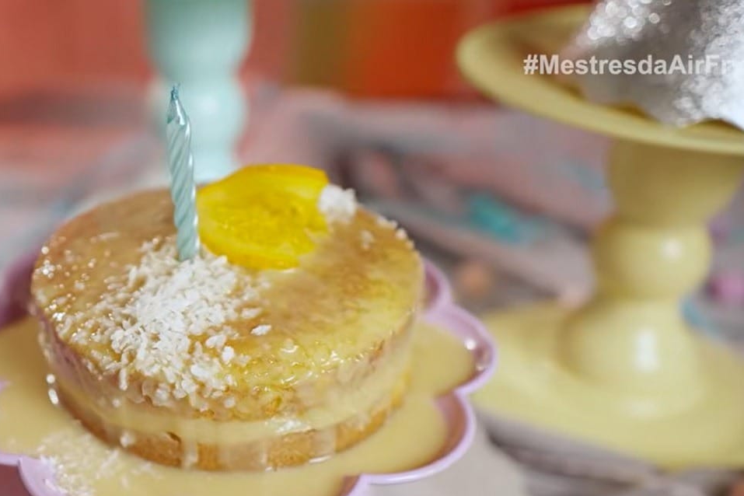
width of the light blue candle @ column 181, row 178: 0.7cm
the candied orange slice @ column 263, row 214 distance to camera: 46.7cm
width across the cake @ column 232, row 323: 11.1cm
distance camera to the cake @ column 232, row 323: 43.8cm
